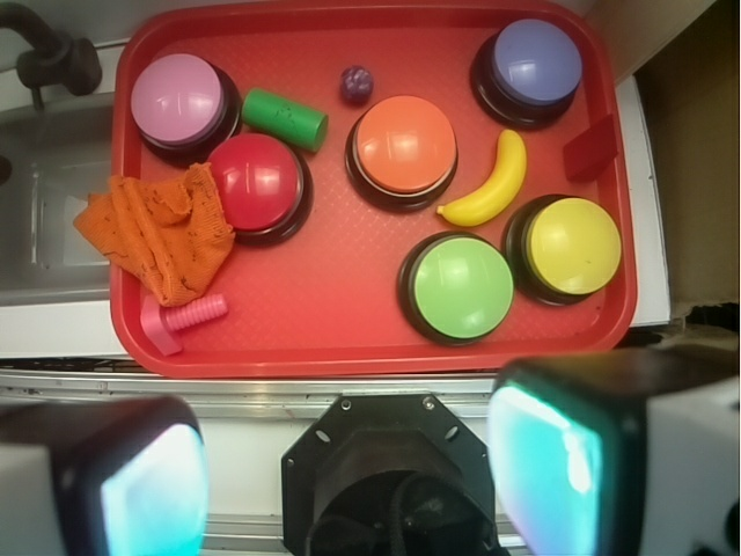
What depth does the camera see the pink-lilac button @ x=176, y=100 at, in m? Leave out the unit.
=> 0.276
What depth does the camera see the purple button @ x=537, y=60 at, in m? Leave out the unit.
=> 0.280
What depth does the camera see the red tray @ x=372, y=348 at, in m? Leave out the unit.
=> 0.296
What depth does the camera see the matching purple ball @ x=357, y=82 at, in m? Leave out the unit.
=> 0.287
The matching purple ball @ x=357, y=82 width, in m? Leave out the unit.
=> 0.026
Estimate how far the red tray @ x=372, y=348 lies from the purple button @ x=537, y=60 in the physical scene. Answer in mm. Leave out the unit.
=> 255
